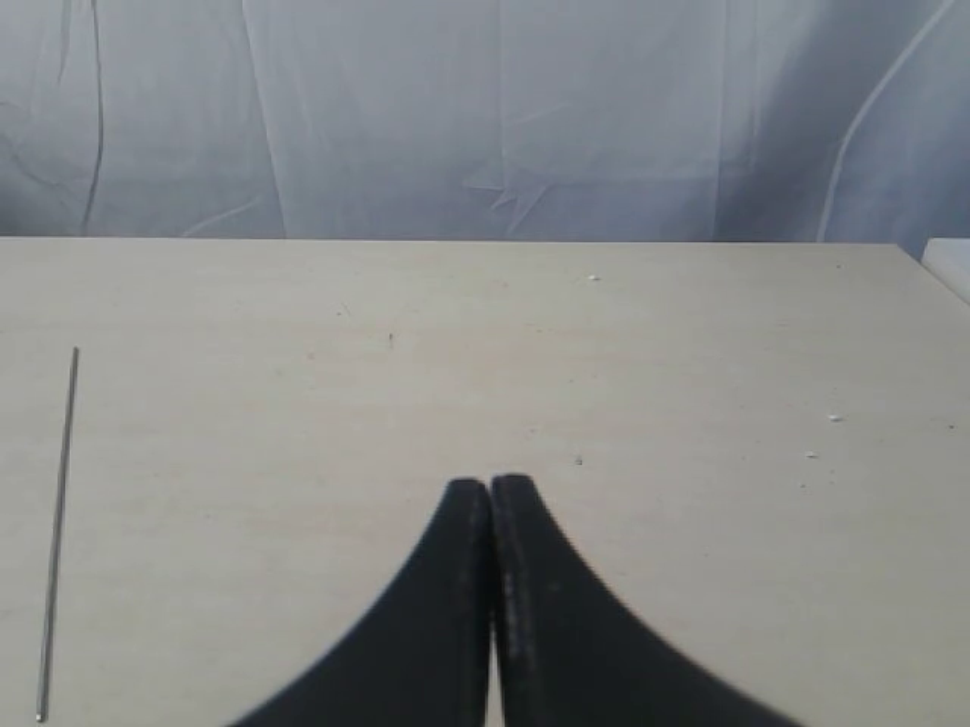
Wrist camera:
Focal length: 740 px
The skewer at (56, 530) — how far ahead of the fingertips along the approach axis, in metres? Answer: about 0.233 m
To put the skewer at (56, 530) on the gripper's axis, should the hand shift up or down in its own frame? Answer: down
